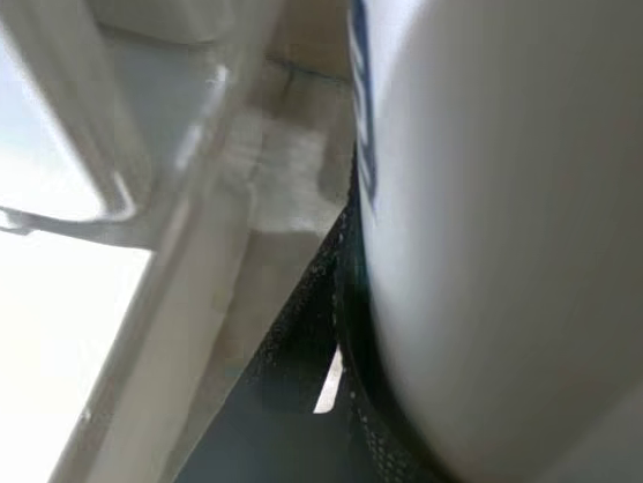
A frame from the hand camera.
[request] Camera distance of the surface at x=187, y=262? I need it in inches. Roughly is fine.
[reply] About 15 in.
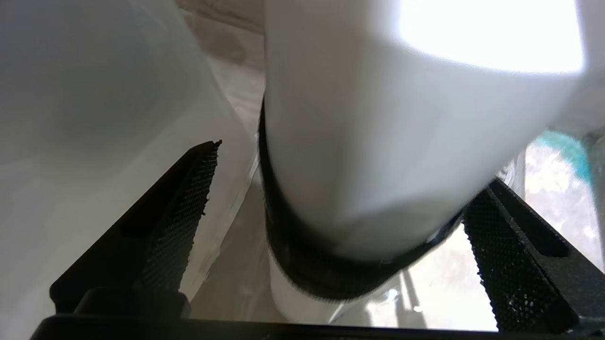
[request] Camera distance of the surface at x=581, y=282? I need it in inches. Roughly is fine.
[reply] About 3 in.
